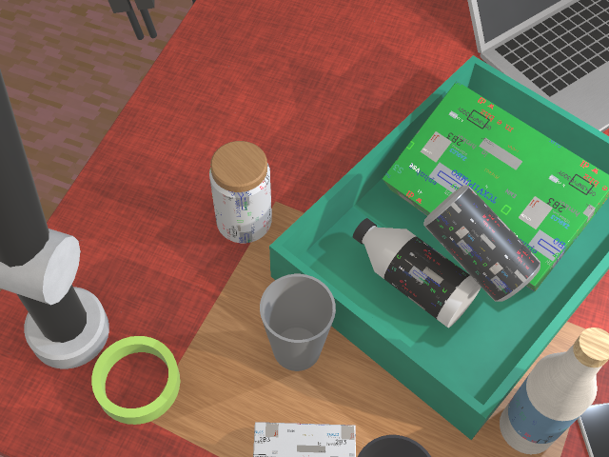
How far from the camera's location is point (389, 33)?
118.5 centimetres

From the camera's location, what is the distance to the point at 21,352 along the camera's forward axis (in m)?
0.908

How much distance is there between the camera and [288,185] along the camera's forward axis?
1038 mm

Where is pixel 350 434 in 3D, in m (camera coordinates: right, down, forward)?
(0.041, 0.184, 0.703)

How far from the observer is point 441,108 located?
974mm

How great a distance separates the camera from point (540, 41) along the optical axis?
1.163 m

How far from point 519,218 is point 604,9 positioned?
18.43 inches

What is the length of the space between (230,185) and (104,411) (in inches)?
11.49

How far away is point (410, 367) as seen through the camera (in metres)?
0.848

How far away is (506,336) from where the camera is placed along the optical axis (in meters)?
0.927

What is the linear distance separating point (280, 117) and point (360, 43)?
185 millimetres

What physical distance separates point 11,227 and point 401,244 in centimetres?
43.7

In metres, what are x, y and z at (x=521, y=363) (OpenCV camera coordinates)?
(0.228, 0.141, 0.833)

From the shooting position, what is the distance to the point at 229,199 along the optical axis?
902mm

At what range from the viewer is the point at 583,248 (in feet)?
3.253

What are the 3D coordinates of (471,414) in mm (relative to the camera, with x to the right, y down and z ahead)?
(173, 192, 819)

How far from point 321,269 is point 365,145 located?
0.206 metres

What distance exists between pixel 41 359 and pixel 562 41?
84.6 cm
